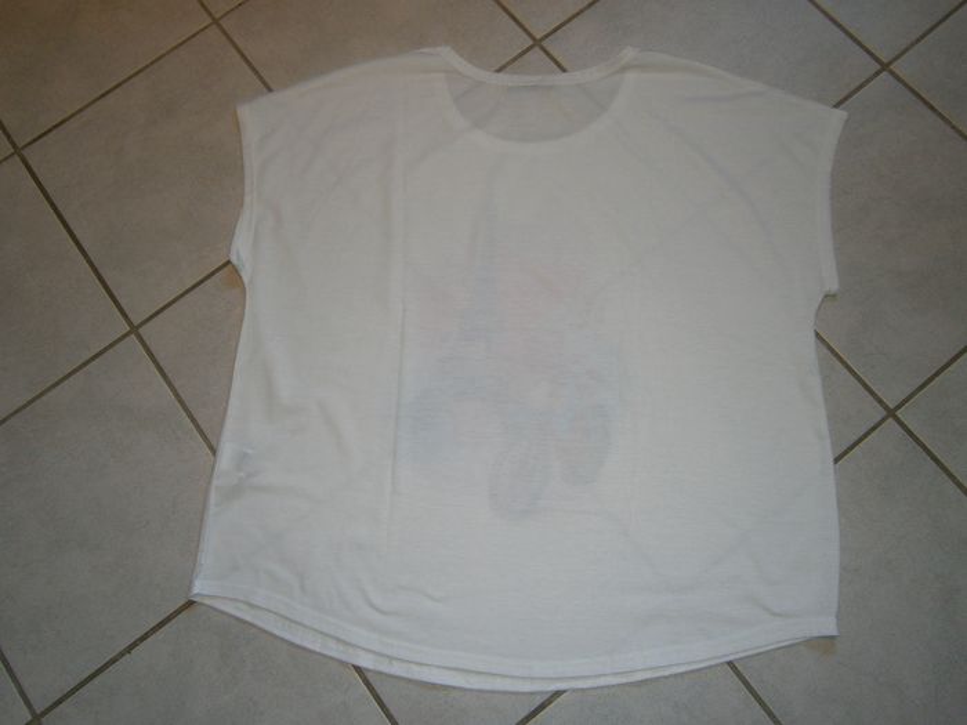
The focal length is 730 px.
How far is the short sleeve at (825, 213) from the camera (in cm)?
84.3
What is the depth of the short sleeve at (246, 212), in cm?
89.6
